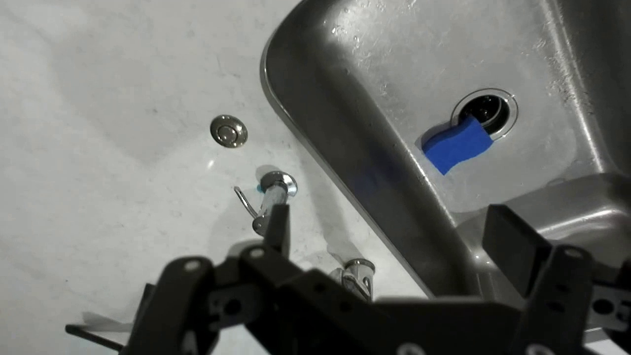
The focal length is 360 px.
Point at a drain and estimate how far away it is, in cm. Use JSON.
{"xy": [489, 104], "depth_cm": 66.7}
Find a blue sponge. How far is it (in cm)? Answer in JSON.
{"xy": [461, 142], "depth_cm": 68.5}
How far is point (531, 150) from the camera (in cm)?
71.1
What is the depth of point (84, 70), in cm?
42.7
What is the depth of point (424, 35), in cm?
59.6
